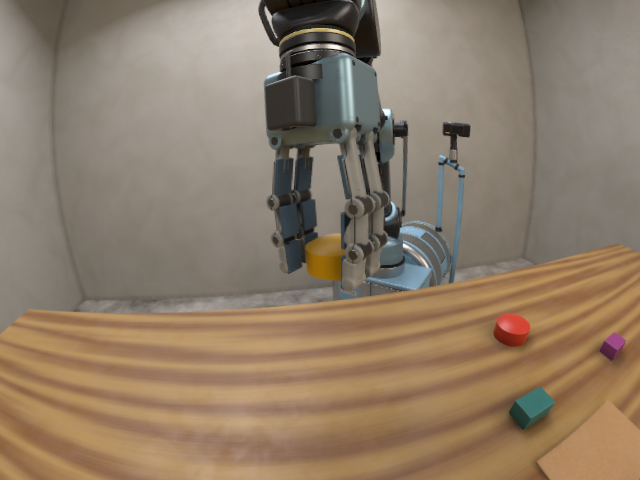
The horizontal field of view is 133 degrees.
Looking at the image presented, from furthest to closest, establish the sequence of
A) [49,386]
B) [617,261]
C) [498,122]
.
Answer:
[498,122], [617,261], [49,386]

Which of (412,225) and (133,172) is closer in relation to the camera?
(412,225)

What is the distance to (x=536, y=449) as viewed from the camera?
5.94 inches

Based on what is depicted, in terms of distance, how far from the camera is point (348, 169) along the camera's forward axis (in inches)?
7.28

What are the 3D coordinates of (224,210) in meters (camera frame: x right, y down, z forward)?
(-0.727, -0.224, 2.002)

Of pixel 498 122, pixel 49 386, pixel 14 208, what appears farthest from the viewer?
pixel 498 122

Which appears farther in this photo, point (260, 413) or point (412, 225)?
point (412, 225)

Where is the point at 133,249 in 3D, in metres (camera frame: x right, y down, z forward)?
(-1.578, 0.080, 1.961)

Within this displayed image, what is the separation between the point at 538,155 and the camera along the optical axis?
2214 mm

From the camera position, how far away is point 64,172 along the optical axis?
5.375 ft

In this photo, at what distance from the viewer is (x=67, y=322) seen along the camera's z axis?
36.4cm

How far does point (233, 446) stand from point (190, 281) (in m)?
2.174

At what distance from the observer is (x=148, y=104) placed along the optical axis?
5.415 feet

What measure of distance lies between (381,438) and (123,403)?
0.967 feet

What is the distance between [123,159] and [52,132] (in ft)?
3.076

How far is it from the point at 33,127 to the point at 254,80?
6.483 feet

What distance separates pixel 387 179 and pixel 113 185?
213.7 centimetres

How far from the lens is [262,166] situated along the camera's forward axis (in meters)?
1.950

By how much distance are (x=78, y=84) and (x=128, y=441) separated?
273.4cm

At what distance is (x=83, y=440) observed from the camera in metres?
0.161

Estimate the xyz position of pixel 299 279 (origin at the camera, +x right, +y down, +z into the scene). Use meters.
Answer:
(-0.170, 0.328, 2.265)

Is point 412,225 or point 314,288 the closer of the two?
point 412,225

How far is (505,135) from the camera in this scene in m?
2.158
